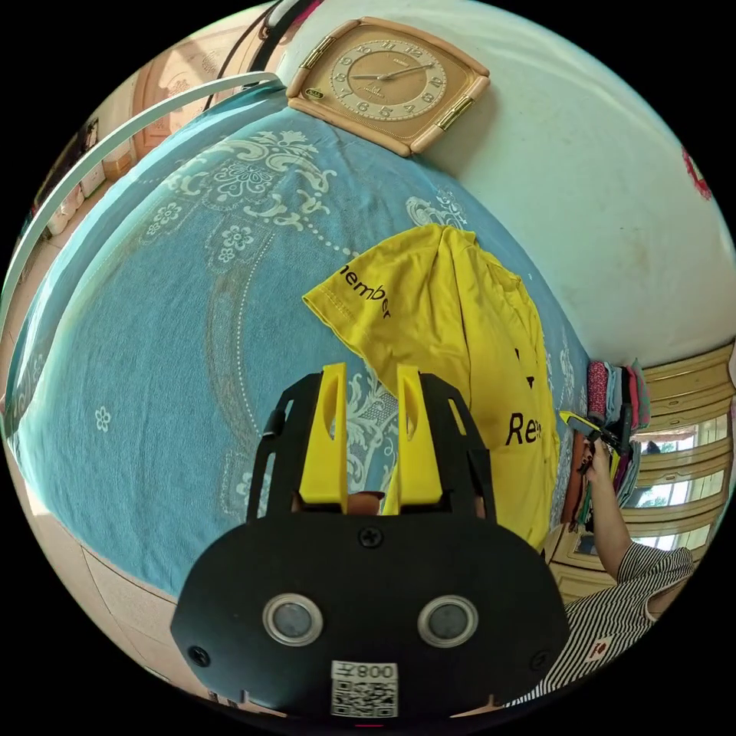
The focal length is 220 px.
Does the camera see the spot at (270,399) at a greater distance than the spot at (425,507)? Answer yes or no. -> Yes
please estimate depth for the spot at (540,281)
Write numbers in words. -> Thirty-one inches
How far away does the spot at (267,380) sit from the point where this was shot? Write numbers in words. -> Ten inches
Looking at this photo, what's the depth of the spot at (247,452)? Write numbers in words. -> Nine inches
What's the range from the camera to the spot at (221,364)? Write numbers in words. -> Nine inches
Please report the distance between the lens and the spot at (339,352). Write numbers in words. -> Twelve inches
